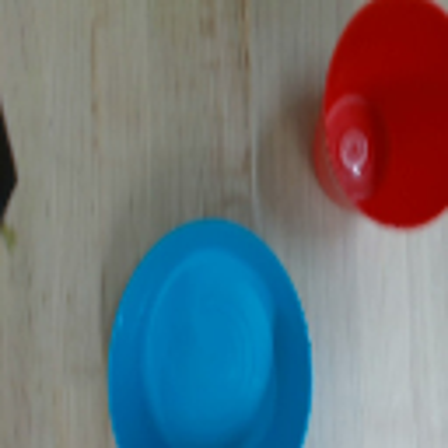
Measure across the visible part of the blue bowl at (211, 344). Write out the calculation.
True size ≈ 14.0 cm
Edges: (113, 334), (306, 334)
Size in pixels = 306 − 113 = 193 px
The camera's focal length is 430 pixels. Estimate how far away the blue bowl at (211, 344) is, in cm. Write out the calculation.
Depth = focal length × true size / size in pixels = 430 × 14.0 / 193 = 31.2 cm
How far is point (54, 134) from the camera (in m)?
0.336
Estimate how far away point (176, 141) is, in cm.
33.3
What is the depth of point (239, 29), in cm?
33.7
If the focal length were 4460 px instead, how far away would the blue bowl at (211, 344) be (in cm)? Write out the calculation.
Depth = focal length × true size / size in pixels = 4460 × 14.0 / 193 = 323.5 cm
